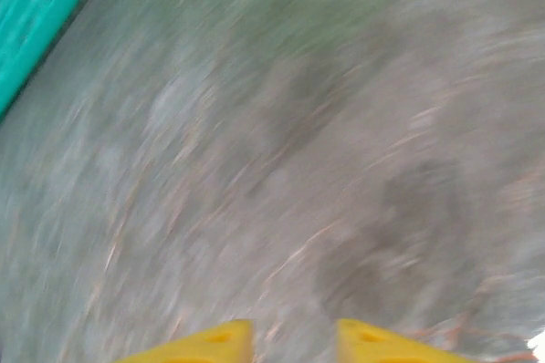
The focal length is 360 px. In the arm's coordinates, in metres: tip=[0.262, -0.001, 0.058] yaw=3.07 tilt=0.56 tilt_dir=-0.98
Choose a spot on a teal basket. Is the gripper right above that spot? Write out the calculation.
Teal basket: pixel (33, 12)
Spot straight below the gripper: (338, 291)
Offset right in the image ≈ -0.126 m
Offset up in the image ≈ 0.115 m
Image right, in the arm's axes = (cos(yaw), sin(yaw)) = (cos(3.07), sin(3.07)) = (-0.997, 0.072)
Image up, in the arm's axes = (-sin(yaw), cos(yaw)) = (-0.072, -0.997)
Move = offset right × image right + offset up × image up = -0.126 × (-0.997, 0.072) + 0.115 × (-0.072, -0.997) = (0.117, -0.124) m
New position = tip + move = (0.262, -0.001) + (0.117, -0.124) = (0.379, -0.125) m
Distance to move = √(0.117² + (-0.124)²) = 0.170 m
Lined up (within 0.02 m)? 0.170 ≥ 0.02, so no
